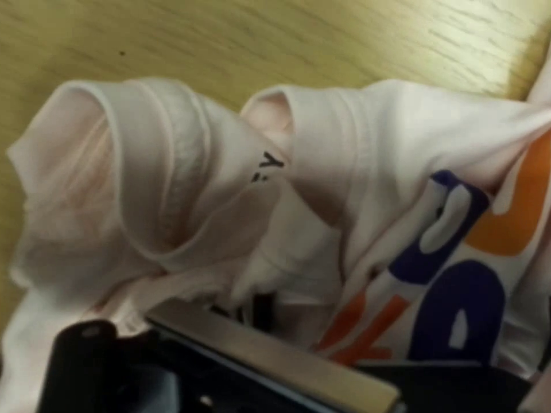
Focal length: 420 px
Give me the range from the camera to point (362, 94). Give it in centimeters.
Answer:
12.6 centimeters.
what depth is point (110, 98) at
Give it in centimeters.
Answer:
11.6 centimeters.
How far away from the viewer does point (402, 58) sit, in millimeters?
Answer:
126 millimeters.
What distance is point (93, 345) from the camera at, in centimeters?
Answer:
9.3 centimeters.
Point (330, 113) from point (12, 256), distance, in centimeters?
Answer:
12.1 centimeters.
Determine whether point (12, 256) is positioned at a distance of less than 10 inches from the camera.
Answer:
Yes.
